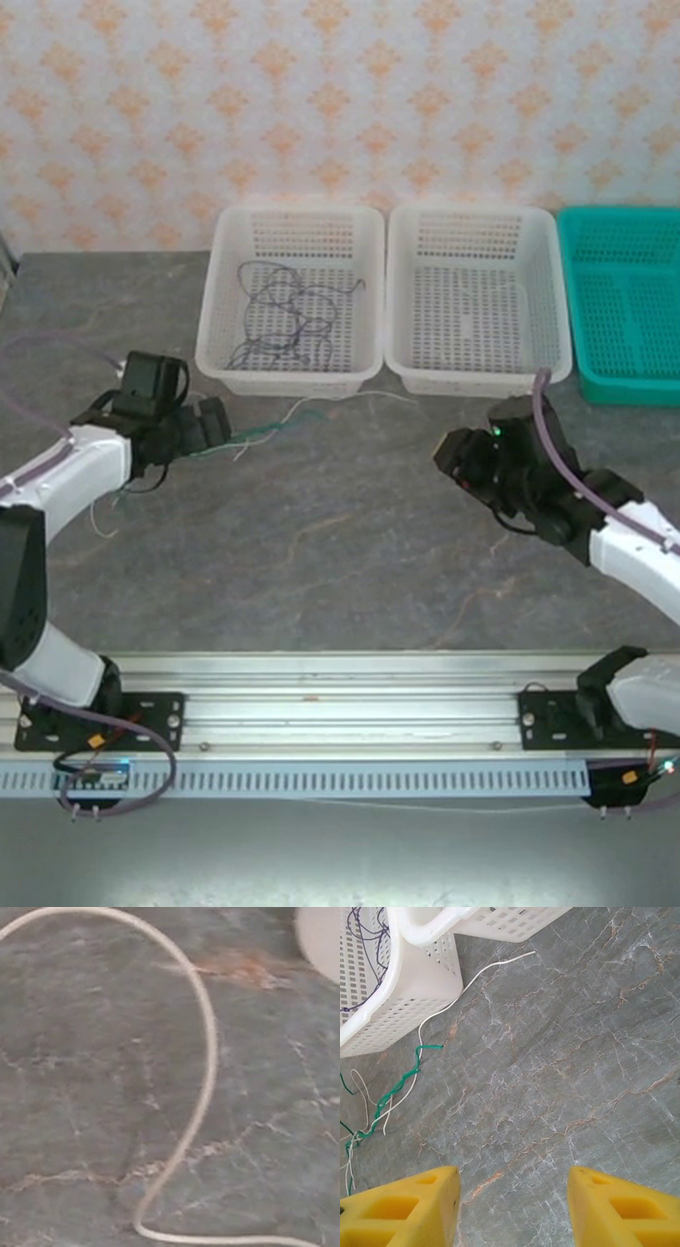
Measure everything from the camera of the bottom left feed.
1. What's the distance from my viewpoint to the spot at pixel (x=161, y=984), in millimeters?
Approx. 176 mm.
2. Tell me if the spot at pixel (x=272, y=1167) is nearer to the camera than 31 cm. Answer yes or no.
Yes.
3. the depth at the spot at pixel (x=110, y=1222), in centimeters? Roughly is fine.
Approx. 16 cm.
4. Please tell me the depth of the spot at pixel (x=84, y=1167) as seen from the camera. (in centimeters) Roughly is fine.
Approx. 16 cm.
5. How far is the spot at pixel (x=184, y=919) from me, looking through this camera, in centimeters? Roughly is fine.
Approx. 18 cm.
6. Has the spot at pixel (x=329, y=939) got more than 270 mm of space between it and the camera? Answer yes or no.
No.
